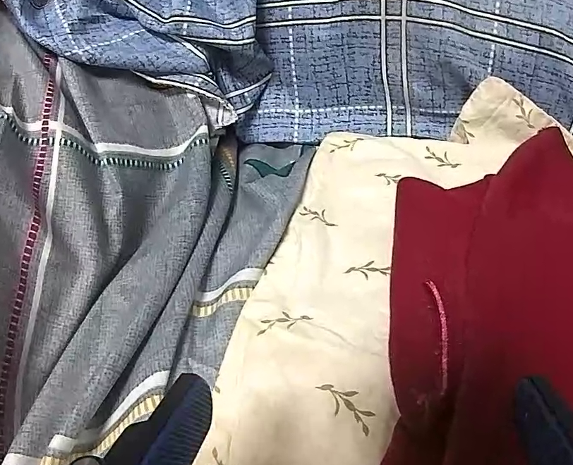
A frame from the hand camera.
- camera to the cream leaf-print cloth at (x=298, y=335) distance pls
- 18.3 centimetres or so.
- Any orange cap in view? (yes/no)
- No
